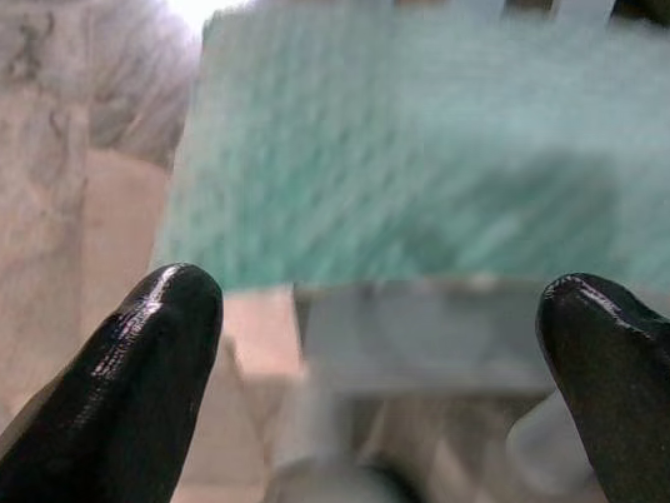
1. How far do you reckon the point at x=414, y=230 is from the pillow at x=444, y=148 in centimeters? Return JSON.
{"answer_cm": 6}
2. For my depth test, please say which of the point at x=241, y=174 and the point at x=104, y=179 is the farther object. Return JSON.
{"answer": "point at x=104, y=179"}
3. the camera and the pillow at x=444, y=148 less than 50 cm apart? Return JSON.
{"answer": true}
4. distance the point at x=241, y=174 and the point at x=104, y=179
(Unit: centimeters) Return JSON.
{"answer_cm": 61}
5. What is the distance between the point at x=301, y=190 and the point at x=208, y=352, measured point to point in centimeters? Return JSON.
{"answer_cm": 23}
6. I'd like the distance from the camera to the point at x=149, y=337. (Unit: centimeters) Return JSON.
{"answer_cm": 7}
